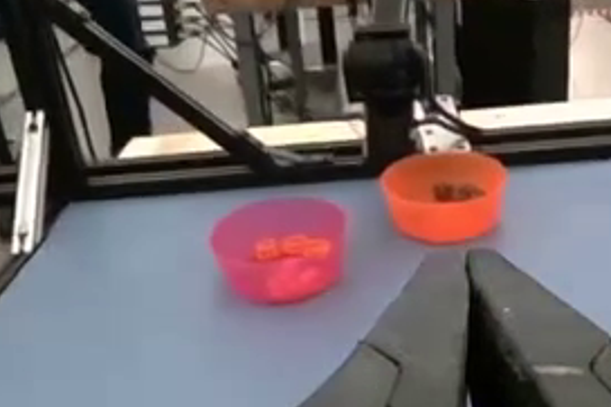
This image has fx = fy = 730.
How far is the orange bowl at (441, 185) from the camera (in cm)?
65.5
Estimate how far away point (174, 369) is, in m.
0.52
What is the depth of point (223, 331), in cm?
55.8
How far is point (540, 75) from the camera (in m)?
2.91
